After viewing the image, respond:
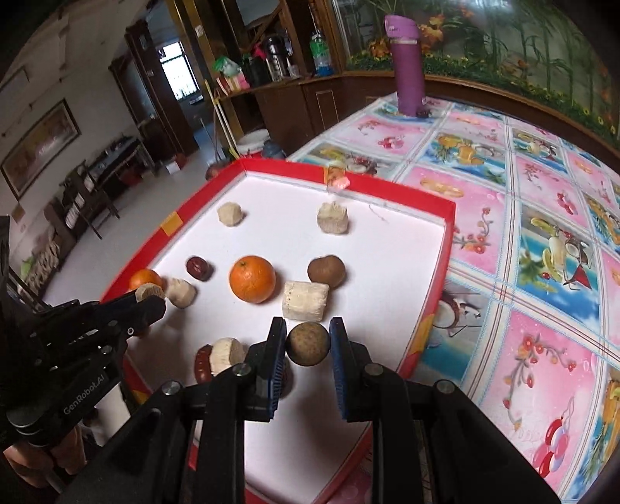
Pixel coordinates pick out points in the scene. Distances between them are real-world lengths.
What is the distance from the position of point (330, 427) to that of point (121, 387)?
0.371 ft

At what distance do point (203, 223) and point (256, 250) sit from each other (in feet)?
0.300

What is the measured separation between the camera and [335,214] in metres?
0.188

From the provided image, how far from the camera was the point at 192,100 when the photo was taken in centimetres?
338.3

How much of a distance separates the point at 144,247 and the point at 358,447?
25.7 cm

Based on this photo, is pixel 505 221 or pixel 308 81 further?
pixel 308 81

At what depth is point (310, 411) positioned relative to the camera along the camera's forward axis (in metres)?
0.120

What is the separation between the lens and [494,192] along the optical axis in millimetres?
203

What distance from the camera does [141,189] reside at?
2675 mm

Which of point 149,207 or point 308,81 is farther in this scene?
point 149,207

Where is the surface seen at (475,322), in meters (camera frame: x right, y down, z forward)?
(0.118, 0.042, 0.132)

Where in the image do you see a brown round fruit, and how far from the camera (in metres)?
(308, 344), 0.115 metres

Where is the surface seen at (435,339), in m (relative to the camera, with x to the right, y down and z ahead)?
(0.084, 0.051, 0.135)

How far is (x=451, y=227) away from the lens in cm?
16.0

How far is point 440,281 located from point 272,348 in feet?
0.358

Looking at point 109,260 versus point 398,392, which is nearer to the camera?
point 398,392

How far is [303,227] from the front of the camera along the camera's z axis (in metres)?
0.216

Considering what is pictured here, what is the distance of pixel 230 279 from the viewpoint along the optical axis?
159 mm
